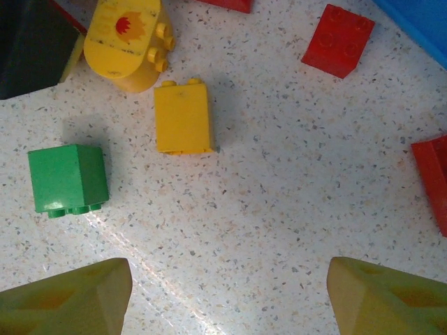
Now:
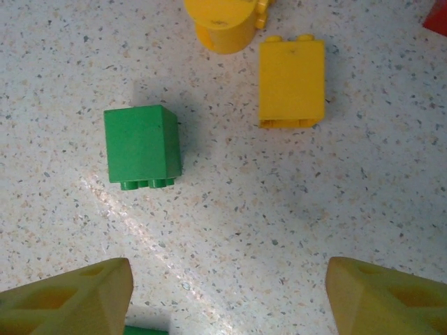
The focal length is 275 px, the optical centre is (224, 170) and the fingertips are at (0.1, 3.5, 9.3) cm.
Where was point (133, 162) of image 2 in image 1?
[55, 194]
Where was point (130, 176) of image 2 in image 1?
[54, 206]
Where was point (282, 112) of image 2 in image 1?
[177, 144]
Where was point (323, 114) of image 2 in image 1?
[209, 144]
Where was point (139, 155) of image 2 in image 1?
[60, 187]
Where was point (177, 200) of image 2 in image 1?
[106, 222]
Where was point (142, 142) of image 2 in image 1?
[62, 176]
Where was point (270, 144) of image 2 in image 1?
[182, 168]
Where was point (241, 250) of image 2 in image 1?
[164, 261]
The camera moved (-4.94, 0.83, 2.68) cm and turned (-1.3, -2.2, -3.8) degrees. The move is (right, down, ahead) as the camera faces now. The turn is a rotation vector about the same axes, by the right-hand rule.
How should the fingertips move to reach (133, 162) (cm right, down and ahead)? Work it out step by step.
In image 1: (55, 194)
Lens distortion: small
Without the rotation = (55, 194) rotated by (1.3, 2.2, 3.8) degrees = (68, 177)
Parallax in x = 68 − 133 = -65 px
Pixels from centre = 68 − 224 = -156 px
Depth = (focal length × move right − pixels from centre × move ahead) / parallax = (275 × (-4.94) − (-156) × 2.68) / (-65) = (-1358.5 − (-418.08)) / (-65) = -940.42 / (-65) = 14.5 cm
Right of the camera = (x − centre x) × depth / focal length = (133 − 224) × 14.5 / 275 = -4.8 cm
Down from the camera = (y − centre y) × depth / focal length = (162 − 170) × 14.5 / 275 = -0.4 cm
Offset = (right, down, depth) − fingertips = (-4.8, -0.4, 14.5) − (0.1, 3.5, 9.3) = (-4.9, -3.9, 5.2) cm
Between the fingers? no
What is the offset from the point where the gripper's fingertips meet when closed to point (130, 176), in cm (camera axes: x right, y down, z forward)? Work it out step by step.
In image 1: (54, 206)
Lens distortion: small
Without the rotation = (54, 206) rotated by (1.3, 2.2, 3.8) degrees = (67, 188)
Parallax in x = 67 − 130 = -63 px
Pixels from centre = 67 − 224 = -157 px
Depth = (focal length × move right − pixels from centre × move ahead) / parallax = (275 × (-4.94) − (-157) × 2.68) / (-63) = (-1358.5 − (-420.76)) / (-63) = -937.74 / (-63) = 14.9 cm
Right of the camera = (x − centre x) × depth / focal length = (130 − 224) × 14.9 / 275 = -5.1 cm
Down from the camera = (y − centre y) × depth / focal length = (176 − 170) × 14.9 / 275 = 0.3 cm
Offset = (right, down, depth) − fingertips = (-5.1, 0.3, 14.9) − (0.1, 3.5, 9.3) = (-5.2, -3.2, 5.6) cm
Between the fingers? no
